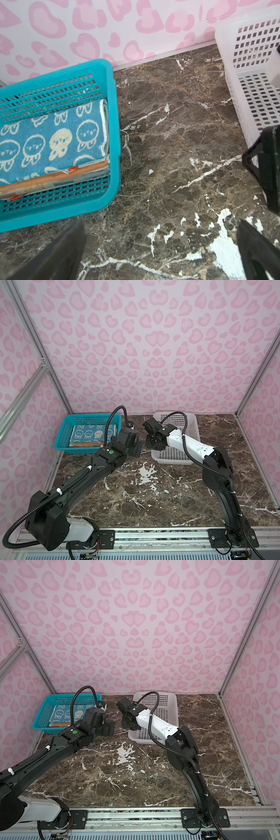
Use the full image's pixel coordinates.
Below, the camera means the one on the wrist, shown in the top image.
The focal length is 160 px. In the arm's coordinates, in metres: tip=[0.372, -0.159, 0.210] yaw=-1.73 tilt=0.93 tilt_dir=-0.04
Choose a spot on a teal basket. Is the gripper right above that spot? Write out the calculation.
Teal basket: pixel (114, 121)
Where the gripper would land: (175, 225)
Offset right in the image ≈ -0.083 m
Offset up in the image ≈ 0.139 m
Image right, in the arm's axes = (cos(yaw), sin(yaw)) = (cos(-1.73), sin(-1.73)) = (-0.159, -0.987)
Image up, in the arm's axes = (-sin(yaw), cos(yaw)) = (0.987, -0.159)
Move = offset right · image right + offset up · image up = -0.083 · (-0.159, -0.987) + 0.139 · (0.987, -0.159) = (0.150, 0.060) m
Target = tip + move = (0.372, -0.159) + (0.150, 0.060) = (0.522, -0.099) m
Distance to move = √(0.150² + 0.060²) = 0.162 m
Lined up (within 0.02 m)? 0.162 ≥ 0.02, so no
